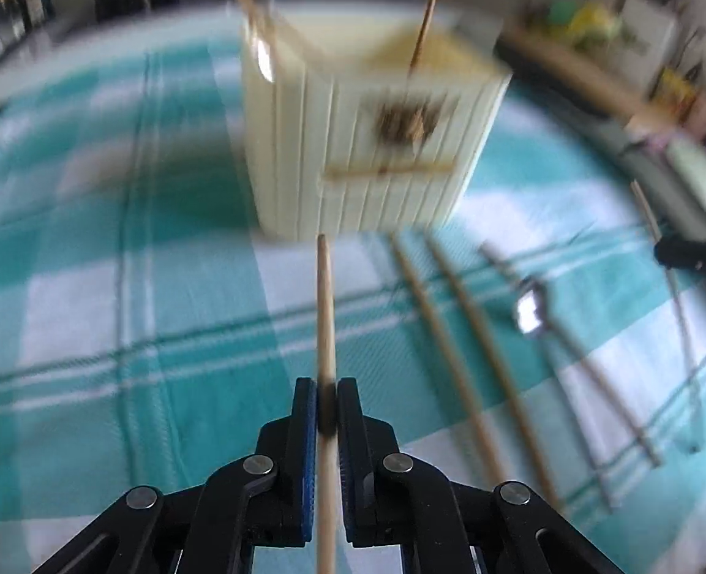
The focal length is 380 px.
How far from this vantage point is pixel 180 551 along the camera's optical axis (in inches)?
2.30

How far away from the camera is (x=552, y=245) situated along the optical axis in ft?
1.004

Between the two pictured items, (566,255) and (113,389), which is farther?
(566,255)

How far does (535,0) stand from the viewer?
0.655m

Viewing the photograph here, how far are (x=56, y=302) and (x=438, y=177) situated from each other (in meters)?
0.280

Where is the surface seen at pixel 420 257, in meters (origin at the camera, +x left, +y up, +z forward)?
(-0.049, 0.021, 0.271)

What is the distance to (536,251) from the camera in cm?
29.7

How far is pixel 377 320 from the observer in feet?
0.770

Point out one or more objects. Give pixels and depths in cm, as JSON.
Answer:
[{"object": "cream ribbed utensil box", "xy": [375, 133], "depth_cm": 20.1}, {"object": "thin pale wooden stick", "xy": [326, 317], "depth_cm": 14.3}]

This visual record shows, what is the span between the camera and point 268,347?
0.700ft

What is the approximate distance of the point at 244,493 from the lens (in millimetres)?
67

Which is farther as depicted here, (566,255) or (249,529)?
(566,255)

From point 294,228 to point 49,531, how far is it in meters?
0.246

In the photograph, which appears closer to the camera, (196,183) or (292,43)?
(292,43)

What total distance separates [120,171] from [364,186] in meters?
0.229

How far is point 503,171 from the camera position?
36.1 centimetres

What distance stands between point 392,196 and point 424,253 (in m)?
0.050

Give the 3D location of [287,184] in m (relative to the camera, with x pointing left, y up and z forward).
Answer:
(0.039, 0.061, 0.219)
